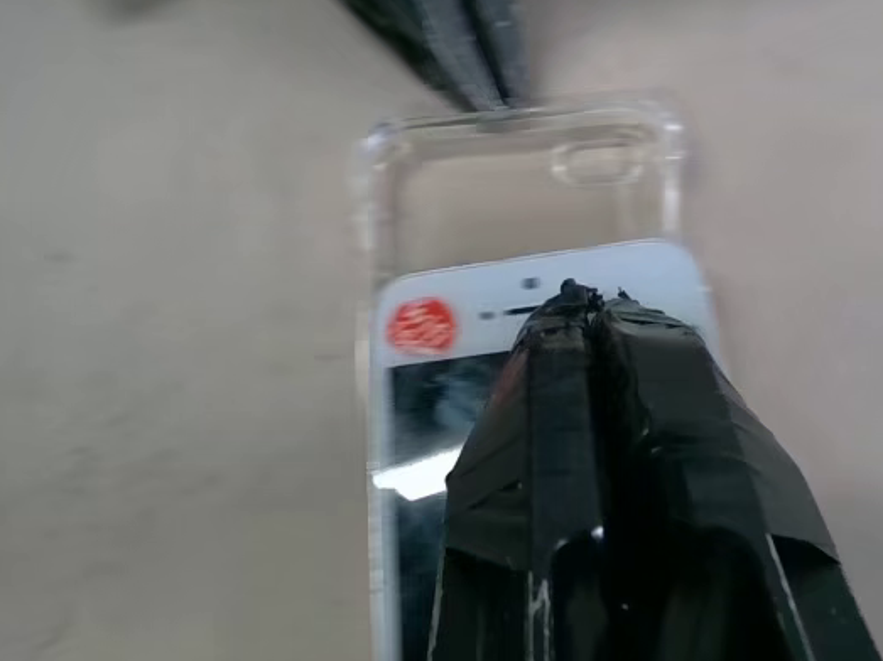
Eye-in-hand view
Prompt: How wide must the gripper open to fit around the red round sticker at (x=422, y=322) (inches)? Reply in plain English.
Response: In reality, the red round sticker at (x=422, y=322) is 0.4 in wide.

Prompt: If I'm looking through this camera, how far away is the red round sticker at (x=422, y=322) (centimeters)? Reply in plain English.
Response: The depth of the red round sticker at (x=422, y=322) is 10.6 cm.

